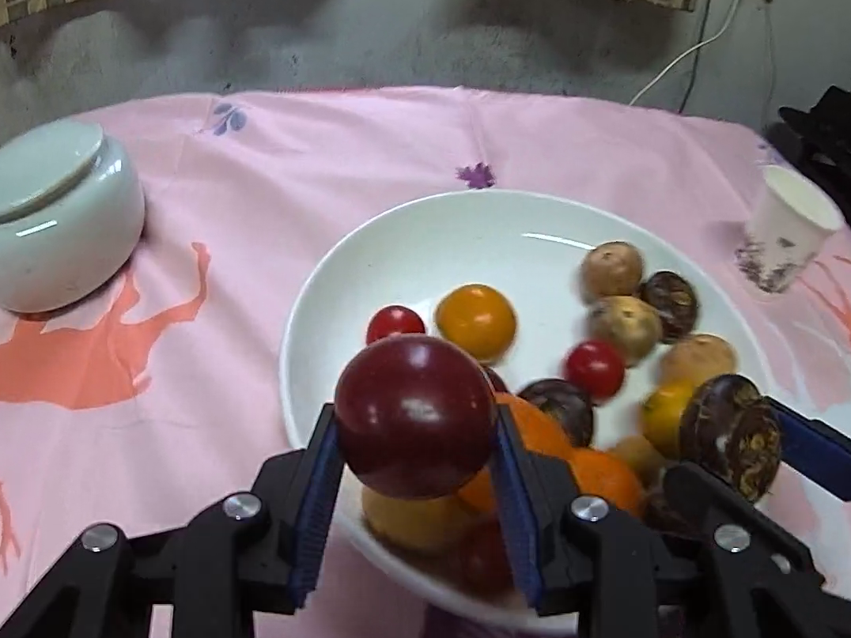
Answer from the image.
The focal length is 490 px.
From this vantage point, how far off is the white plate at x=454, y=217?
Approx. 29.5 cm
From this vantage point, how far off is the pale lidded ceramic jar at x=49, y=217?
Approx. 21.4 cm
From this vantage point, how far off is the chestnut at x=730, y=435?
Approx. 11.6 cm
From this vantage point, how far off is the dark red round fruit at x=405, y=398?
Approx. 9.9 cm
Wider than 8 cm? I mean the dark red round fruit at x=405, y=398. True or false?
False
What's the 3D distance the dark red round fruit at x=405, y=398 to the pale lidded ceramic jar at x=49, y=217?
Approx. 24.1 cm
